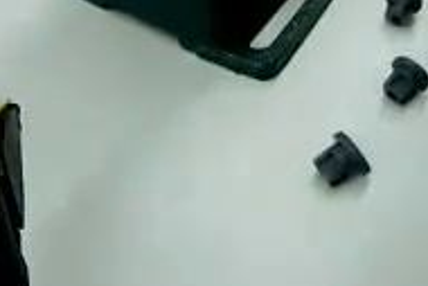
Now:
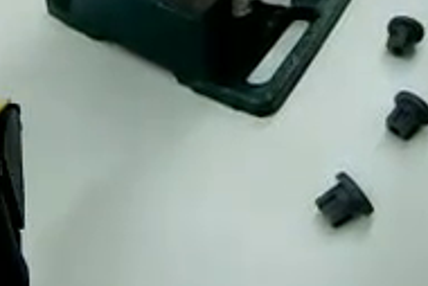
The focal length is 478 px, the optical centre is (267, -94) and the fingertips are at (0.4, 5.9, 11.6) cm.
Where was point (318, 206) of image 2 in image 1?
[316, 165]
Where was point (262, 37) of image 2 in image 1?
[264, 4]
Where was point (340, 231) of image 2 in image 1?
[338, 190]
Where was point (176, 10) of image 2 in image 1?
out of view
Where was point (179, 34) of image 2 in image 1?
[183, 0]
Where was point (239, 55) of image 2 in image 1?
[242, 20]
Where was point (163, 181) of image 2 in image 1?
[166, 143]
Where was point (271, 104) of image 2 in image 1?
[273, 68]
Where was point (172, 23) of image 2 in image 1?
out of view
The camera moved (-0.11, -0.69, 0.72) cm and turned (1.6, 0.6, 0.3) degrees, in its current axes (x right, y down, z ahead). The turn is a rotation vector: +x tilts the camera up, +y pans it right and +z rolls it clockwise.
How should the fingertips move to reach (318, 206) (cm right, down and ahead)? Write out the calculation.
Same point in image 1: (316, 165)
Lens distortion: too large to triangulate
Estimated depth ≈ 13.5 cm
Right of the camera ≈ 1.7 cm
Down from the camera ≈ 9.9 cm
From the fingertips = (right, down, depth) − fingertips = (1.7, 9.9, 13.5) − (0.4, 5.9, 11.6) = (1.3, 4.0, 1.9) cm
Is that point where the fingertips would close? no
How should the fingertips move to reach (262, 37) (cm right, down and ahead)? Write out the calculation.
Same point in image 1: (264, 4)
Lens distortion: small
Without the rotation = (264, 4) rotated by (-1.6, -0.6, -0.3) degrees = (260, 18)
Disparity in y = 18 − 37 = -19 px
Pixels from centre = 18 − (-94) = 112 px
Depth = (focal length × move down − pixels from centre × move ahead) / disparity = (478 × (-0.69) − 112 × 0.72) / (-19) = (-329.82 − 80.64) / (-19) = -410.46 / (-19) = 21.6 cm
Right of the camera ≈ -0.2 cm
Down from the camera ≈ 6.1 cm
From the fingertips = (right, down, depth) − fingertips = (-0.2, 6.1, 21.6) − (0.4, 5.9, 11.6) = (-0.6, 0.2, 10.0) cm
Is that point where the fingertips would close? no
